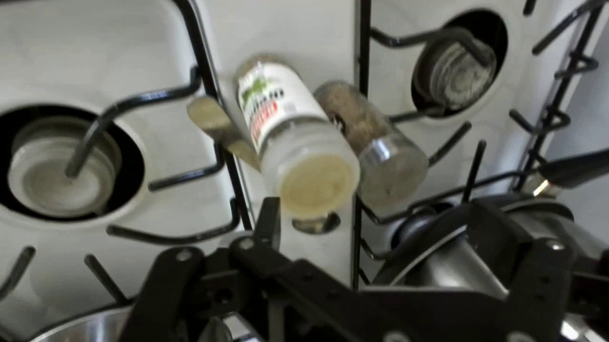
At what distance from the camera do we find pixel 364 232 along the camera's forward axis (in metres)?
0.404

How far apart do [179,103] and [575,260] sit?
233mm

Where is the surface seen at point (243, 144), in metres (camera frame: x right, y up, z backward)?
(-0.048, 0.021, -0.263)

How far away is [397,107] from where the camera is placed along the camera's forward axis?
12.19 inches

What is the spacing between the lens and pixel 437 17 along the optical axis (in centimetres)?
26.4

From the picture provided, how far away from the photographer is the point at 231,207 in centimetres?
31.4

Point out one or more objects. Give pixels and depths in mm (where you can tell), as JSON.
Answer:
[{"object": "burner grates", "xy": [364, 28], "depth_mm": 242}, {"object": "silver-lidded glass jar", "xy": [371, 137]}, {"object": "pale-lidded spice jar", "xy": [297, 137], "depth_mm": 163}]

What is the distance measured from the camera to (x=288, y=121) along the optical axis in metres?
0.174

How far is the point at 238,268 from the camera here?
11.1 centimetres

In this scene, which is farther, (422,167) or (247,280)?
(422,167)

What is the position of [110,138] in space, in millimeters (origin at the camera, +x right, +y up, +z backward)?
(-139, 24, -246)

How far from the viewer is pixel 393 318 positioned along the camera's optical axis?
7.6 cm

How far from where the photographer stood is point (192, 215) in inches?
12.20

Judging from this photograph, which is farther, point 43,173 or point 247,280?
point 43,173

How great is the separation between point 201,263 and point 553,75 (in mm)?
387

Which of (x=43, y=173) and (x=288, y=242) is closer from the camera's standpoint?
(x=43, y=173)

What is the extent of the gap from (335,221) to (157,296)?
10.35 inches

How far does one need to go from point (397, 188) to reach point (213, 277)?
129 millimetres
